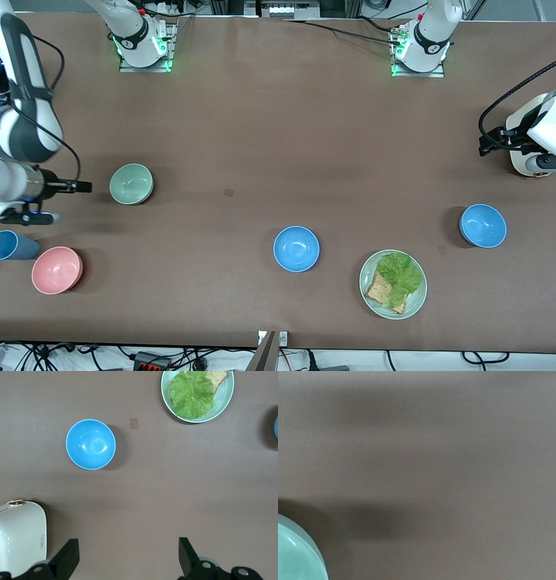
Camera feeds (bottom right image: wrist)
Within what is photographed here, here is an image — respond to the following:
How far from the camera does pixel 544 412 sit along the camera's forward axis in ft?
0.971

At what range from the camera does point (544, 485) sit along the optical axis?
12.44 inches

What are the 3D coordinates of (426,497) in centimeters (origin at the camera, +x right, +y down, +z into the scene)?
(0.8, 2.0, 30.3)

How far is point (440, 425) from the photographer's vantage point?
286 mm

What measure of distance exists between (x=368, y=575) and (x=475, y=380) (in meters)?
0.194

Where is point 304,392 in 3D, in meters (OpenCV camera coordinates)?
(-0.086, -0.064, 0.262)

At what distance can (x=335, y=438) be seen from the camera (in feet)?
0.906

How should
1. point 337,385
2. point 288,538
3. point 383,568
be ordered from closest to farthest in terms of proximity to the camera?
point 337,385 → point 288,538 → point 383,568

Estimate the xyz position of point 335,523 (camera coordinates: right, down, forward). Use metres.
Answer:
(-0.073, 0.043, 0.299)

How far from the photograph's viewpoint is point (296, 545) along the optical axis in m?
0.290

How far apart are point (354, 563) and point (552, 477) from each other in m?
0.192

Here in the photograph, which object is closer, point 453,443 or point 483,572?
point 453,443

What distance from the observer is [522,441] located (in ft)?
0.987

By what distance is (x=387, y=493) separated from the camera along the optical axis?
0.297 meters

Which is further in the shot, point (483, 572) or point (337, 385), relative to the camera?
point (483, 572)

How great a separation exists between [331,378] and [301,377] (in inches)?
0.90

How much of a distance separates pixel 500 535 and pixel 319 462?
0.177m

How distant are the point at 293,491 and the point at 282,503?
0.049ft

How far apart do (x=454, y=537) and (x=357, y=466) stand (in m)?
0.110

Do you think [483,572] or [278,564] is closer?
[278,564]

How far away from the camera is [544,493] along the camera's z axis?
31.9cm

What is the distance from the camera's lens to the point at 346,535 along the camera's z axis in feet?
0.999

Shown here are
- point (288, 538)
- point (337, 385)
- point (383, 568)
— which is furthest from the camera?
point (383, 568)
